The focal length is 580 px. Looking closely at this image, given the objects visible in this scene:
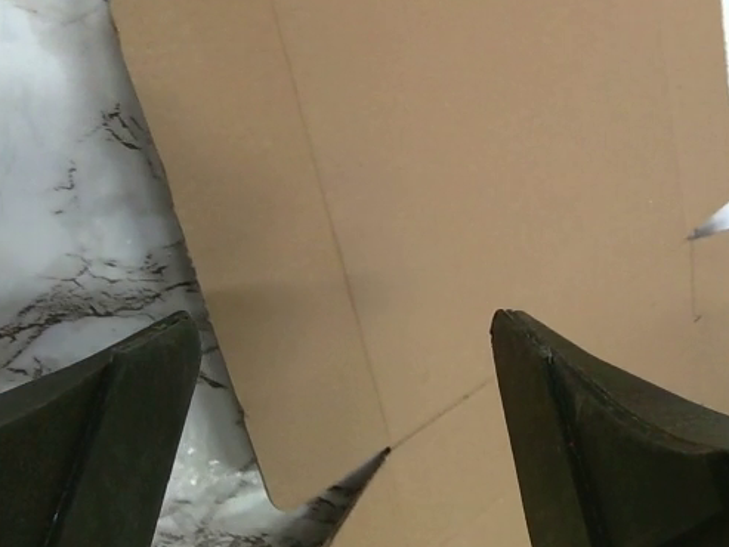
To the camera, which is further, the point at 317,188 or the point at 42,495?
the point at 317,188

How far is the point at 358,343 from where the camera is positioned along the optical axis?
0.215 metres

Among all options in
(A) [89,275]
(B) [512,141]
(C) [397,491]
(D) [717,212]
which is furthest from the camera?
(D) [717,212]

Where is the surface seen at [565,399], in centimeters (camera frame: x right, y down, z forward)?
(3.3, 2.1, 9.6)

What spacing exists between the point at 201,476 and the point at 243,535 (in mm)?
28

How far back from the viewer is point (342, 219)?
0.673 ft

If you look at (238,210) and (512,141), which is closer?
(238,210)

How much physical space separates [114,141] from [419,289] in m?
0.123

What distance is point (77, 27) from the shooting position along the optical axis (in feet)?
0.492

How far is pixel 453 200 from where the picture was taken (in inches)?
9.33

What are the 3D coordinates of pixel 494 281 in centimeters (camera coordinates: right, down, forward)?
(5.8, 0.3, 25.6)

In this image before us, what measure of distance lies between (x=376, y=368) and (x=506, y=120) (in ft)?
0.403

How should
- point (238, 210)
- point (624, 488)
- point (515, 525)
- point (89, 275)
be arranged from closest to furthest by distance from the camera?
point (624, 488), point (89, 275), point (238, 210), point (515, 525)

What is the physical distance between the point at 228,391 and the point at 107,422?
0.295ft

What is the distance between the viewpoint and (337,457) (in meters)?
0.212

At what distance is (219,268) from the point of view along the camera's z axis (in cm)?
18.0

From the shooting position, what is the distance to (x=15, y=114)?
144 mm

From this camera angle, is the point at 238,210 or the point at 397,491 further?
the point at 397,491

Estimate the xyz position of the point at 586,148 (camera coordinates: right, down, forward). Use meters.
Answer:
(0.113, -0.064, 0.291)

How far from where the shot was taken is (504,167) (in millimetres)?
255

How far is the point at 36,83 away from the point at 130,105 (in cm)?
2.3

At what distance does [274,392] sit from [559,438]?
0.378 ft

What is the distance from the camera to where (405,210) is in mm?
222
